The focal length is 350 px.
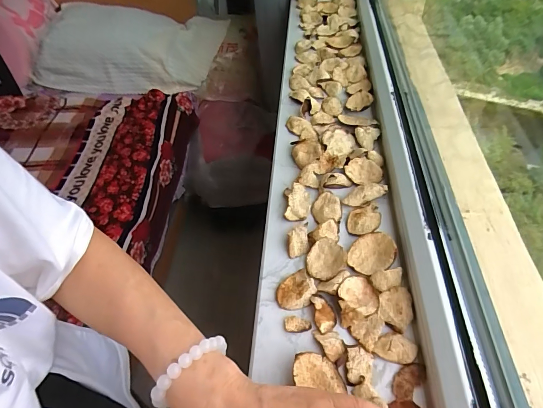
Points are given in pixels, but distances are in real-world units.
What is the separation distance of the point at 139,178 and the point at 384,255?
0.782m

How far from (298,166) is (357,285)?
191 mm

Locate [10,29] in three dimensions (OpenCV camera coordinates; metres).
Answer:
(-0.973, -0.652, 1.300)

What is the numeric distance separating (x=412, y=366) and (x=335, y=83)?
456 mm

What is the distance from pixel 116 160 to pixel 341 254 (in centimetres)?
83.8

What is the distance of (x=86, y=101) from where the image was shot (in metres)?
1.250

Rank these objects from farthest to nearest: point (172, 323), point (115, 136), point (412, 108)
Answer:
point (115, 136)
point (412, 108)
point (172, 323)

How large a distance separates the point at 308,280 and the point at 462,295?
144mm

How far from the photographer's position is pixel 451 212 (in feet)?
1.223

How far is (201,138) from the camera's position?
3.927 ft

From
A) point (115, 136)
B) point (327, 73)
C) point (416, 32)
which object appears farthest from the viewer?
point (115, 136)

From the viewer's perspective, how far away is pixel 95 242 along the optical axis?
0.330 meters

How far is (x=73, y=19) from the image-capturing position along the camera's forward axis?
1.286 meters

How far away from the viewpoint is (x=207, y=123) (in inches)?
47.51

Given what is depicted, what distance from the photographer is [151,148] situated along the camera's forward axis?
1054 millimetres

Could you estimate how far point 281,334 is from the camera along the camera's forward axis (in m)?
0.338

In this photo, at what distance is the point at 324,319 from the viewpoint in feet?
1.116

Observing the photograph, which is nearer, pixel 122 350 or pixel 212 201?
pixel 122 350

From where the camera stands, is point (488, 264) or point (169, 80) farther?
point (169, 80)

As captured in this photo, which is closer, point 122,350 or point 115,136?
point 122,350

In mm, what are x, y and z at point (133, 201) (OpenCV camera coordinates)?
(-366, -6, 926)

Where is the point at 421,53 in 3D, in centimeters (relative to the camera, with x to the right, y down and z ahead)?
(29.1, -29.2, 66.5)

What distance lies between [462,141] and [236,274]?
1.109m
